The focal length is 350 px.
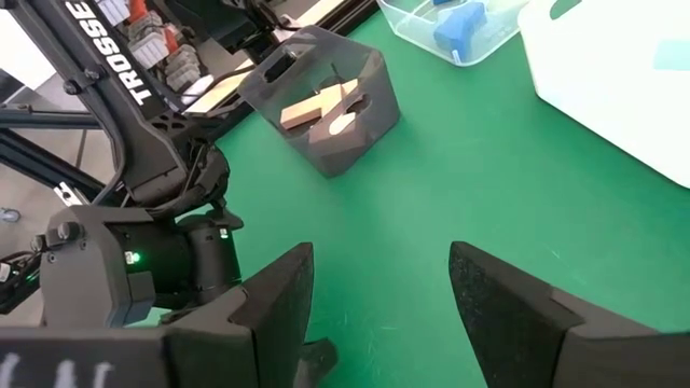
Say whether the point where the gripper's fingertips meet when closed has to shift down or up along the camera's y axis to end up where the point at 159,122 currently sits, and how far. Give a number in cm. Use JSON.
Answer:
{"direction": "up", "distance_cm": 7.2}

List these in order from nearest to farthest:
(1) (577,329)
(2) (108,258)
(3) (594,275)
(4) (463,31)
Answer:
(1) (577,329), (2) (108,258), (3) (594,275), (4) (463,31)

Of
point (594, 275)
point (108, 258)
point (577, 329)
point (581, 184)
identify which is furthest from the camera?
point (581, 184)

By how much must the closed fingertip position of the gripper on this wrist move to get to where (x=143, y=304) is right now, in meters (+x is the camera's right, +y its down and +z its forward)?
(-0.124, 0.042, 0.084)

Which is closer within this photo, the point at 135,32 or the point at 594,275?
the point at 594,275

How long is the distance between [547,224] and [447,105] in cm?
17.7

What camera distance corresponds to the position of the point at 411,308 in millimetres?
293

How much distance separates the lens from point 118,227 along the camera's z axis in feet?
0.668

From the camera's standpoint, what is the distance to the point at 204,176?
0.256 meters

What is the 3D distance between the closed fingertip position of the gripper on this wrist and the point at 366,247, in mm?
239

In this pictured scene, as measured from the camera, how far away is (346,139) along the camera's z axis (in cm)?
38.5

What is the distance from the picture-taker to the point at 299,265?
8.5 cm

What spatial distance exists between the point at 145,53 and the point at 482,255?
303.7 centimetres

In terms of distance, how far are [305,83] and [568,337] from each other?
50.9 cm

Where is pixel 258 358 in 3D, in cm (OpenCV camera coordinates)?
(-1.6, 2.9, 6.1)

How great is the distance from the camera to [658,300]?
0.220 m

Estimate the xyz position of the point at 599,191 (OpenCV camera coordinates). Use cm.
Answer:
(19.8, -0.3, 27.0)

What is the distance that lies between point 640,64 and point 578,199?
14.0cm

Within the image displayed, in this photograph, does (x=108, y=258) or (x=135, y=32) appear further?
(x=135, y=32)

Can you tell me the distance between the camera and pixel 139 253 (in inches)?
8.04

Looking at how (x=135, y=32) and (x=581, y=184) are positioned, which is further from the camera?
(x=135, y=32)

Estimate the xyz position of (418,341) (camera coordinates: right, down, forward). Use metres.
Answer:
(0.057, 0.116, 0.276)

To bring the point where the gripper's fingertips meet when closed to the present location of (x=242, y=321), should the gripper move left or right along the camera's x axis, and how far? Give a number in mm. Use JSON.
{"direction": "left", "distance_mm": 28}

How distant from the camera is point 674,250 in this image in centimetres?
22.9

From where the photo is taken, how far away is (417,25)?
16.60 inches

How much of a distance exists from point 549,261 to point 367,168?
0.677ft

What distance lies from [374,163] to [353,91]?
3.35 inches
